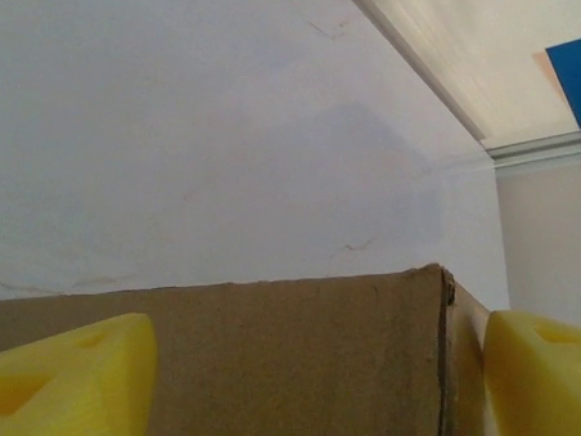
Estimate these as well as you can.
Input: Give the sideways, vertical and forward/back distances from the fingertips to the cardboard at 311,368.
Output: left: 0.1 centimeters / down: 0.1 centimeters / back: 0.6 centimeters
